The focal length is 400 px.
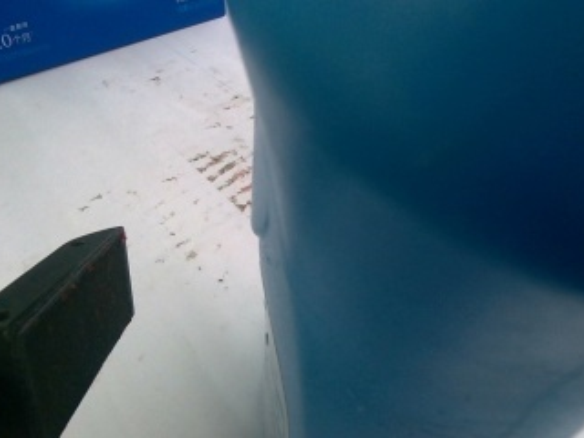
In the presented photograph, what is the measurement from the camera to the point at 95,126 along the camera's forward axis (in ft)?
0.923

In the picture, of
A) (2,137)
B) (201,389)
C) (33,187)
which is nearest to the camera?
(201,389)

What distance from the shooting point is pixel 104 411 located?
15.2cm

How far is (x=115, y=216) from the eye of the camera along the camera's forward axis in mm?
222

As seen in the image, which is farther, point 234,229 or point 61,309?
point 234,229

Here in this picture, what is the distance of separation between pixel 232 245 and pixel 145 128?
5.08 inches

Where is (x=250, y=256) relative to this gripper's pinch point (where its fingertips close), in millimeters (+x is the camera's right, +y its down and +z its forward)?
(-26, 11, 93)

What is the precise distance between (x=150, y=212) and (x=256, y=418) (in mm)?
128

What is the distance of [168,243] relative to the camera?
0.211 m

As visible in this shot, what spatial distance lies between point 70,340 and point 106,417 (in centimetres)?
10.7

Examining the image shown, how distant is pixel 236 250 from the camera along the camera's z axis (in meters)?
0.209

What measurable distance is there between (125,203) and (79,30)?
20.6 cm

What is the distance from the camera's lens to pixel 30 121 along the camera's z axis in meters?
0.284

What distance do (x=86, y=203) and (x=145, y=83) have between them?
5.59 inches

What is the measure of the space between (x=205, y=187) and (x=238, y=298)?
82 millimetres

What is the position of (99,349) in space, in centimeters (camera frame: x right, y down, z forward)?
(-3.8, 2.6, 7.6)

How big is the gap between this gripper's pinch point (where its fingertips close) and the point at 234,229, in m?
0.113

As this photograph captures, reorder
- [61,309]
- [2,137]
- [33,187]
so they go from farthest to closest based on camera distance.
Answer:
[2,137] → [33,187] → [61,309]

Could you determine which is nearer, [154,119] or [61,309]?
[61,309]

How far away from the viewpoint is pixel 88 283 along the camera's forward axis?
0.073 meters

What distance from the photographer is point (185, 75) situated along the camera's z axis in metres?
0.335

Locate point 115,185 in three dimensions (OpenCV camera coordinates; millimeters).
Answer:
(-109, -21, 241)

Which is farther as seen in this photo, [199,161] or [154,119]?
[154,119]

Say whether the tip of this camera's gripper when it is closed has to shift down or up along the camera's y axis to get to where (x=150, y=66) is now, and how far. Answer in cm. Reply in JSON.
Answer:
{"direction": "up", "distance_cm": 14.3}

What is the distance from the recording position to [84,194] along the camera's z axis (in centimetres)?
23.4

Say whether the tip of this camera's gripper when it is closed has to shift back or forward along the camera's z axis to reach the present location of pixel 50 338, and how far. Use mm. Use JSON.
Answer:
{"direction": "back", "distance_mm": 52}

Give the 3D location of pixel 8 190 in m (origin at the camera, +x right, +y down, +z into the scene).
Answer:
(-0.174, -0.017, 0.234)
